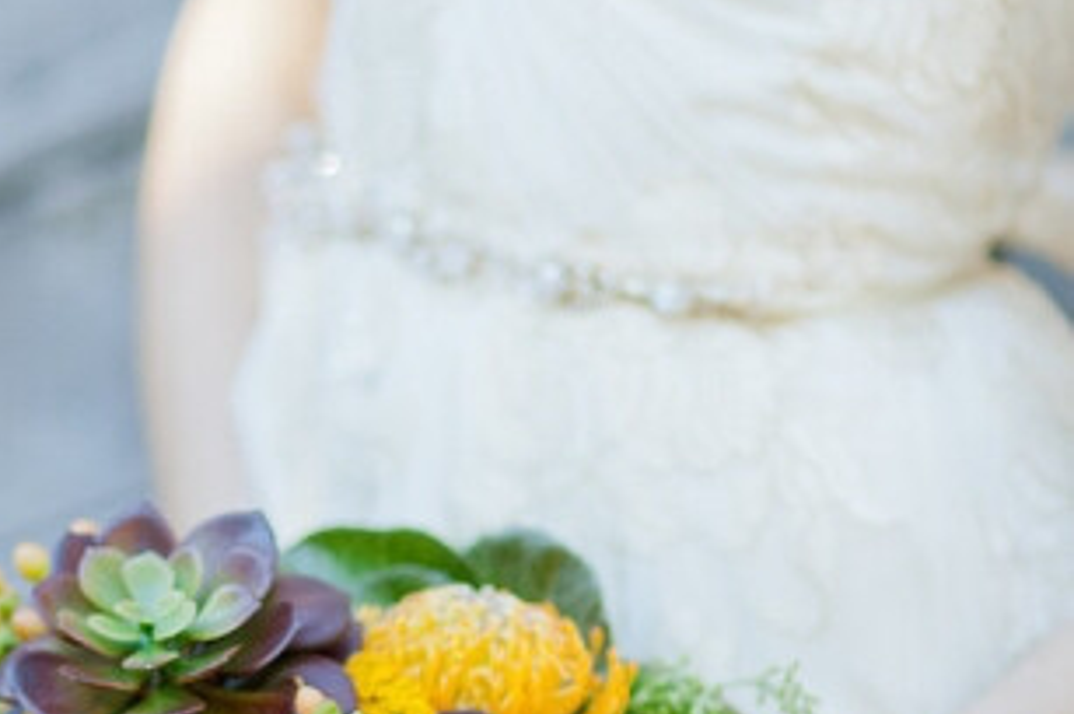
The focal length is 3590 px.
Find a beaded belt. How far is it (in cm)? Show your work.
Position in the image: (449, 250)
Endpoints: (267, 180), (750, 316)
Apparent size = sqrt((750 - 267)^2 + (316 - 180)^2) = 502 px
Physical size: about 17.4 cm
Distance = focal length * physical size / apparent size = 3590 * 17.4 / 502 = 124.4 cm
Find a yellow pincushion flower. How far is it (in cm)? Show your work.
Position in the image: (488, 663)
Endpoints: (358, 649), (631, 680)
Apparent size = sqrt((631 - 358)^2 + (680 - 649)^2) = 275 px
Physical size: about 8.0 cm
Distance = focal length * physical size / apparent size = 3590 * 8.0 / 275 = 104.4 cm
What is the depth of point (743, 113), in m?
1.16
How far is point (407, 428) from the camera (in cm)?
121.4
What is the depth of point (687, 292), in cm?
117.4
